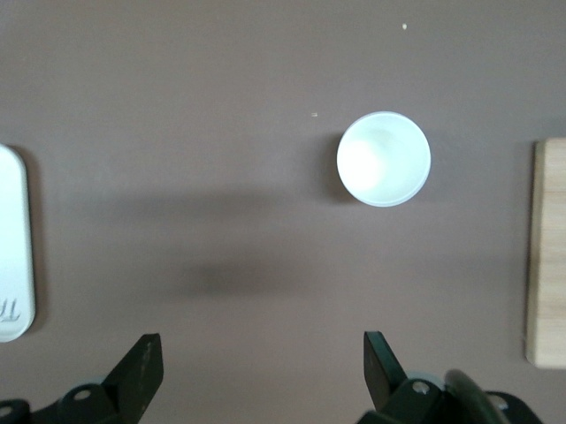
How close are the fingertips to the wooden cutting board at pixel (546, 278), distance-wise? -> 33.7 centimetres
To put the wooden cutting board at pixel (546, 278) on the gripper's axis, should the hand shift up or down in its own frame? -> down
